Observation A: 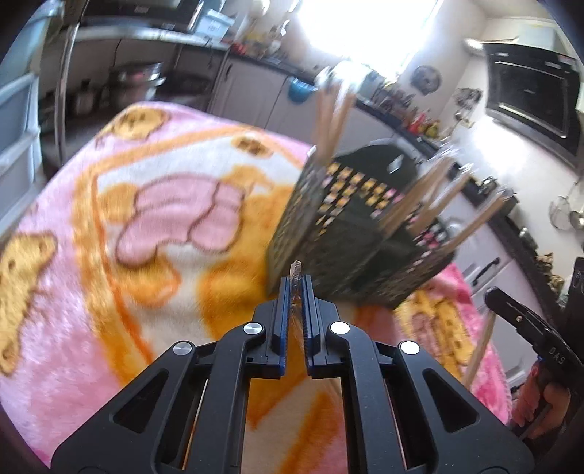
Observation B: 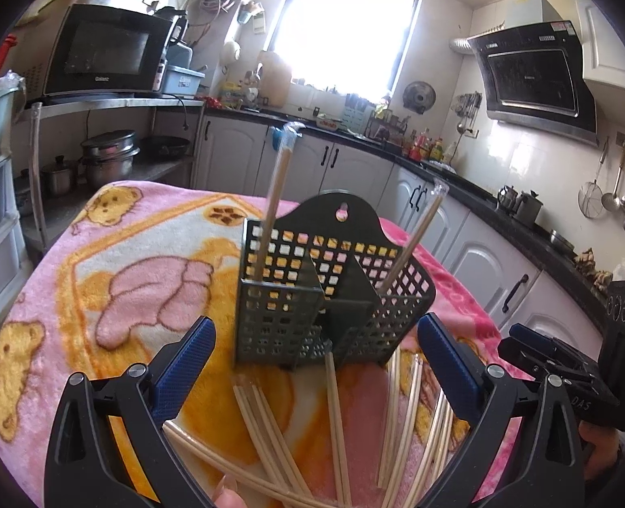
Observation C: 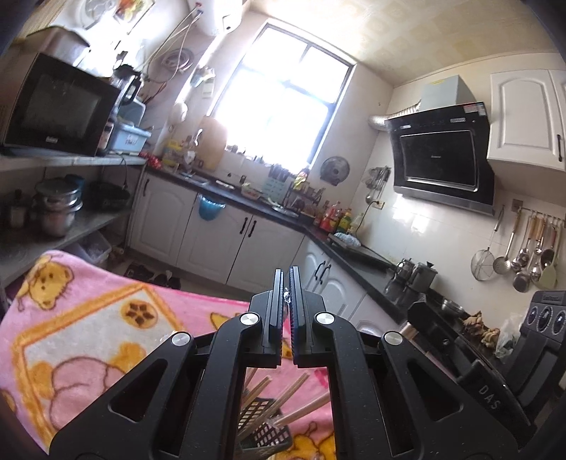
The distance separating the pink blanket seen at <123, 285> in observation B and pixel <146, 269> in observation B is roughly 4.4cm.
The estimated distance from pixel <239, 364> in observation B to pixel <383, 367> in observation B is 16.2cm.
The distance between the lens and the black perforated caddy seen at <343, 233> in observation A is 16.4cm.
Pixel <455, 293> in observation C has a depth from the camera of 86.6cm.
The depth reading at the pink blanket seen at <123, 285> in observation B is 24.3cm.
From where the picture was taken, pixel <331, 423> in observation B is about 18.0cm away.
